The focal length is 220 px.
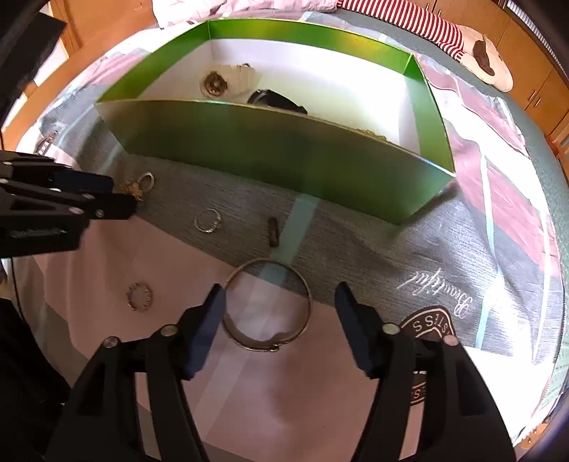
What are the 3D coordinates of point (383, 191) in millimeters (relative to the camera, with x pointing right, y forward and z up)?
(66, 128, 26)

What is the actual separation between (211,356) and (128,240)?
111 millimetres

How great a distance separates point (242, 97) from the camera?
206 mm

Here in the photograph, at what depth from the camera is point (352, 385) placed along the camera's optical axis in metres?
0.12

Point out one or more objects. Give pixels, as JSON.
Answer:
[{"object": "toothed ring", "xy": [139, 296]}, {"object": "silver bangle", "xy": [267, 305]}]

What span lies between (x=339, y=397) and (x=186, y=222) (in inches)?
6.58

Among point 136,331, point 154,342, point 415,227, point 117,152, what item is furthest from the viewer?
point 117,152

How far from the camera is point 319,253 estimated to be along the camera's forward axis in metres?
0.15

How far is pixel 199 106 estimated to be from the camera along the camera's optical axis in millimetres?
106

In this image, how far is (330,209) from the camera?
0.15m

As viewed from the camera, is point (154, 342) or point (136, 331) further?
point (136, 331)

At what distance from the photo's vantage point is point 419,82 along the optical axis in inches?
5.75

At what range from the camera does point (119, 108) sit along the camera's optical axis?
11.4 cm

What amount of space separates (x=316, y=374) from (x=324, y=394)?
0.055 feet

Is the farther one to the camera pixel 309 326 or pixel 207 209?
pixel 207 209

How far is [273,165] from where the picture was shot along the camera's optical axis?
142 mm

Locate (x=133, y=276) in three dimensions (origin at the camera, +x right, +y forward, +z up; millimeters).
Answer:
(-112, 137, -34)

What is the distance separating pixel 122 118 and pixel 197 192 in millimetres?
95
